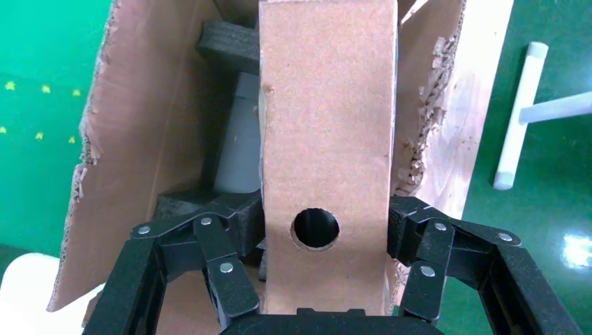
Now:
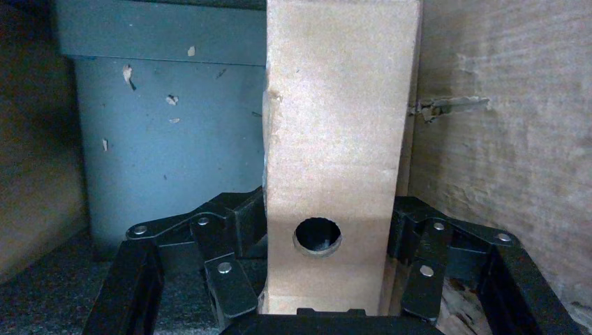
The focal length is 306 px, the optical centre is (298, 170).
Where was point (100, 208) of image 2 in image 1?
[222, 168]
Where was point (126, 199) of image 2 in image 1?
[235, 166]
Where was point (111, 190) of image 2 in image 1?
[229, 160]
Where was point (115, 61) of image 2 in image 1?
[251, 102]
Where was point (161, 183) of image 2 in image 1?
[254, 162]
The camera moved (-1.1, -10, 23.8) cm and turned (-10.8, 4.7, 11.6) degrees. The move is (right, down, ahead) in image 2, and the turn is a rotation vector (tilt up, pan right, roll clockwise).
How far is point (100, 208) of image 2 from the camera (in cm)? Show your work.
Same point in image 1: (222, 168)
Lens distortion: small
Corrected for the turn = (222, 168) rotated by (10.8, -4.7, -11.6) degrees = (189, 128)
Disparity in x = 189 - 100 = 89 px
Pixels from centre = 189 - 298 = -109 px
Depth = (focal length * move right - pixels from centre * move ahead) / disparity = (306 * (-1.1) - (-109) * 23.8) / 89 = (-336.6 - (-2594.2)) / 89 = 2257.6 / 89 = 25.4 cm
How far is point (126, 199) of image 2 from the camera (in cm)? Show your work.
Same point in image 1: (235, 166)
Lens distortion: small
Corrected for the turn = (235, 166) rotated by (10.8, -4.7, -11.6) degrees = (202, 123)
Disparity in x = 202 - 126 = 76 px
Pixels from centre = 202 - 298 = -96 px
Depth = (focal length * move right - pixels from centre * move ahead) / disparity = (306 * (-1.1) - (-96) * 23.8) / 76 = (-336.6 - (-2284.8)) / 76 = 1948.2 / 76 = 25.6 cm
